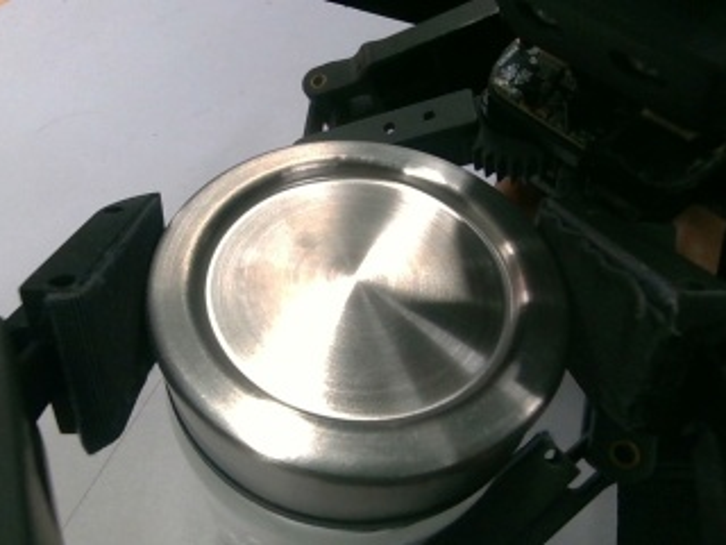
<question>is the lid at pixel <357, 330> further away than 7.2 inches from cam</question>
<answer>No</answer>
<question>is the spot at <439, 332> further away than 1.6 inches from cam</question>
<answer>Yes</answer>
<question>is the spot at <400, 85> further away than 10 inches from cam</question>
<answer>No</answer>
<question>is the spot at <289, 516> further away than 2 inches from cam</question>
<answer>Yes</answer>
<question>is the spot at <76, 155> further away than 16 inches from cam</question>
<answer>No</answer>
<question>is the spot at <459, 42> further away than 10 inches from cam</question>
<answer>No</answer>
